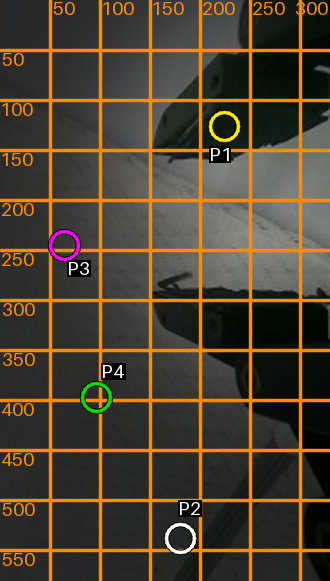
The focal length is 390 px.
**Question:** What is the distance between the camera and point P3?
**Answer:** 188 mm

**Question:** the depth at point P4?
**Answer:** 189 mm

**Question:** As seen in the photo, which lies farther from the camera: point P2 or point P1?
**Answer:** Point P2

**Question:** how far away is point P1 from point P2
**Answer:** 172 mm

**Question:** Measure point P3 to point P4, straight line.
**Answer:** 73 mm

